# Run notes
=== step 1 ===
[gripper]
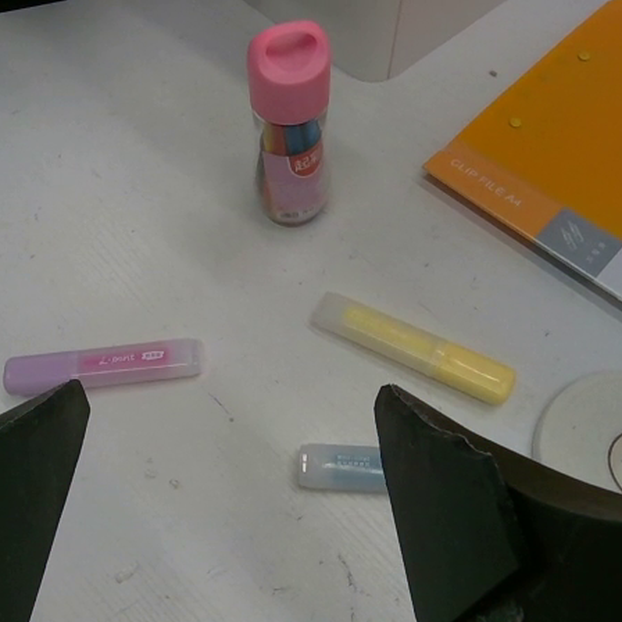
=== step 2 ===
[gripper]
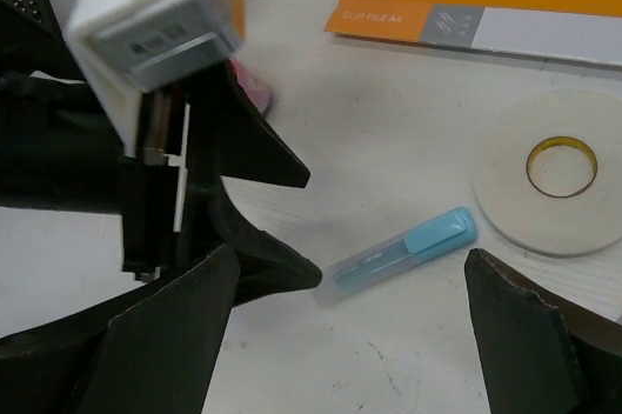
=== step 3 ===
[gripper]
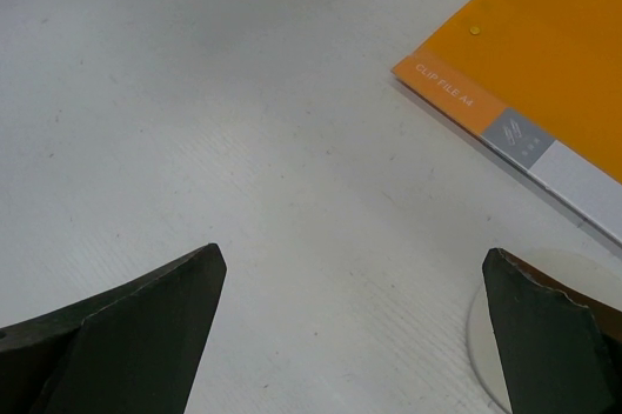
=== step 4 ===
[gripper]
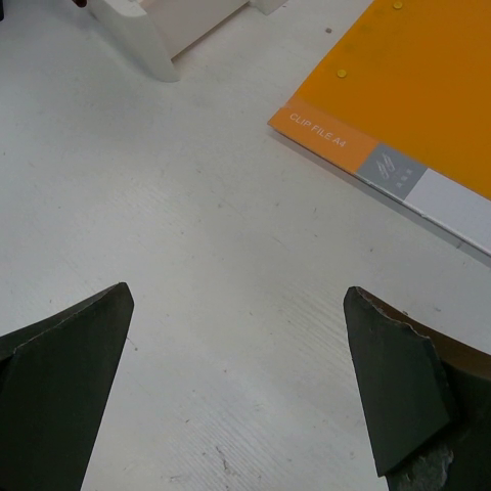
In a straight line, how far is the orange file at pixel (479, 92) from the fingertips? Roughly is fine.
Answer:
285 mm in a straight line.
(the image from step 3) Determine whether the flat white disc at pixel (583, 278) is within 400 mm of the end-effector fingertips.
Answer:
yes
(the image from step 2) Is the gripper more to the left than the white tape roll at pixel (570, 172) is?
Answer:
yes
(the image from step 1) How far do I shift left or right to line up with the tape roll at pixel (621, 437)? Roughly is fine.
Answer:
About 203 mm to the right.
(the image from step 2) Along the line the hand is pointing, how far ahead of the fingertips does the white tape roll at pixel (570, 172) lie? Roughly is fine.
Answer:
Roughly 119 mm ahead of the tips.
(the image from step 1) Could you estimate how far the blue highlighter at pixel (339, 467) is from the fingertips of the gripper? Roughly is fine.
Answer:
Something like 164 mm.
